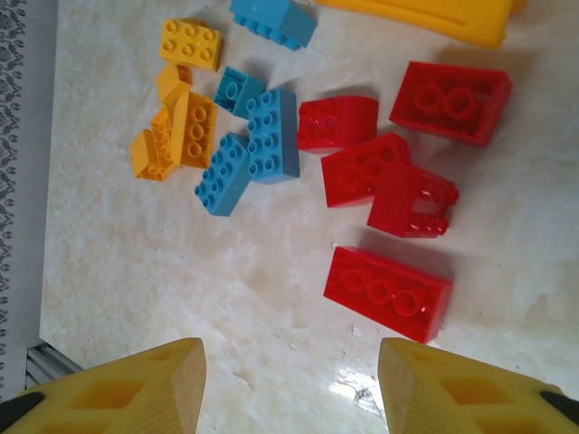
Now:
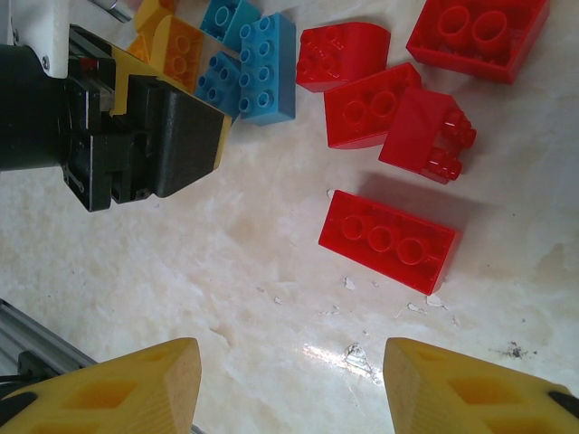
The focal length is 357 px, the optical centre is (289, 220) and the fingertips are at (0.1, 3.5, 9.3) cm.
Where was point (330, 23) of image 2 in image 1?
[325, 94]
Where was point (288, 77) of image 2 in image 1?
[290, 142]
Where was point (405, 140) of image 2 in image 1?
[389, 207]
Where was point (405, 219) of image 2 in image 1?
[398, 274]
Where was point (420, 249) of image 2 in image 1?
[413, 301]
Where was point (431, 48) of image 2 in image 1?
[411, 119]
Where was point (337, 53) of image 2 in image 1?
[332, 123]
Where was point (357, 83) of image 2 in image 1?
[350, 150]
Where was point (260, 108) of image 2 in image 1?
[267, 172]
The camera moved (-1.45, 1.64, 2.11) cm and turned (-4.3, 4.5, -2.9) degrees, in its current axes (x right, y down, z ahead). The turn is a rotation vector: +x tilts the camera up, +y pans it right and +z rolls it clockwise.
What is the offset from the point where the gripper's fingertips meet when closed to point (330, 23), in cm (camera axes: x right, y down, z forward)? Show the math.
Same point in image 1: (325, 94)
Lens distortion: small
With the camera's turn undone = (325, 94) rotated by (4.3, -4.5, 2.9) degrees = (305, 65)
Disparity in y = 65 − 23 = 42 px
Pixels from centre = 65 − 220 = -155 px
Depth = (focal length × move down − pixels from centre × move ahead) ÷ disparity = (357 × 1.64 − (-155) × 2.11) ÷ 42 = (585.48 − (-327.05)) ÷ 42 = 912.53 ÷ 42 = 21.7 cm
Right of the camera ≈ 2.5 cm
Down from the camera ≈ -12.2 cm
Offset = (right, down, depth) − fingertips = (2.5, -12.2, 21.7) − (0.1, 3.5, 9.3) = (2.4, -15.7, 12.4) cm
Is that point where the fingertips would close? no
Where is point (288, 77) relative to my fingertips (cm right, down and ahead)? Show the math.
Same point in image 1: (290, 142)
Lens distortion: small
With the camera's turn undone = (290, 142) rotated by (4.3, -4.5, 2.9) degrees = (266, 113)
Disparity in y = 113 − 77 = 36 px
Pixels from centre = 113 − 220 = -107 px
Depth = (focal length × move down − pixels from centre × move ahead) ÷ disparity = (357 × 1.64 − (-107) × 2.11) ÷ 36 = (585.48 − (-225.77)) ÷ 36 = 811.25 ÷ 36 = 22.5 cm
Right of the camera = (x − centre x) × depth ÷ focal length = (288 − 289) × 22.5 ÷ 357 = -0.1 cm
Down from the camera = (y − centre y) × depth ÷ focal length = (77 − 220) × 22.5 ÷ 357 = -9.0 cm
Offset = (right, down, depth) − fingertips = (-0.1, -9.0, 22.5) − (0.1, 3.5, 9.3) = (-0.2, -12.5, 13.2) cm
Is that point where the fingertips would close? no
